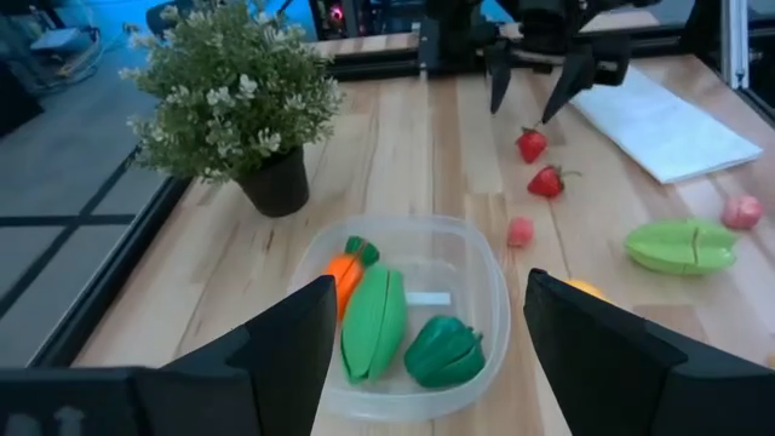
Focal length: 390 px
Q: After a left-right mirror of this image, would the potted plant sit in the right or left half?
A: right
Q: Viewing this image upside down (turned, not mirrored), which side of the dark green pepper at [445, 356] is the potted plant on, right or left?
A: right
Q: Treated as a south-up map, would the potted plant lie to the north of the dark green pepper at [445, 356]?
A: no
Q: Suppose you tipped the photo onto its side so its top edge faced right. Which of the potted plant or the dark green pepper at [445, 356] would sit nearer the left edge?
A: the dark green pepper
